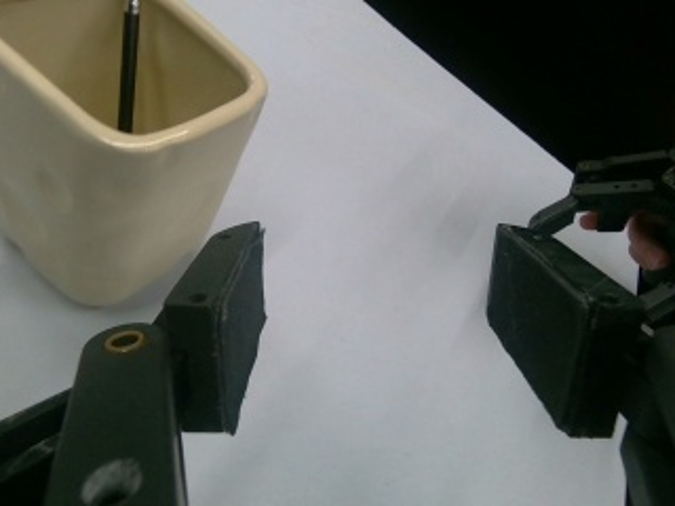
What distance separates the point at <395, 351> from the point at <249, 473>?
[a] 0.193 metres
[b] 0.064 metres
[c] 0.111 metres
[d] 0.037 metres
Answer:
[c] 0.111 metres
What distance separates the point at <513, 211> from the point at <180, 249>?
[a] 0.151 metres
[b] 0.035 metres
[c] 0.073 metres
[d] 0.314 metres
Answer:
[d] 0.314 metres
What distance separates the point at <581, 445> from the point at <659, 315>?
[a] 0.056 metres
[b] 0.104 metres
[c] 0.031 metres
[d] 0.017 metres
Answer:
[b] 0.104 metres
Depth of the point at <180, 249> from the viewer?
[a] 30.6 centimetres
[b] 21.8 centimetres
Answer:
[b] 21.8 centimetres
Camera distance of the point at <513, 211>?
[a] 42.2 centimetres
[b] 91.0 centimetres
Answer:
[a] 42.2 centimetres
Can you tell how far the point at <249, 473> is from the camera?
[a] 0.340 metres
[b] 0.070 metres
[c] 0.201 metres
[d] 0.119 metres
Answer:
[c] 0.201 metres
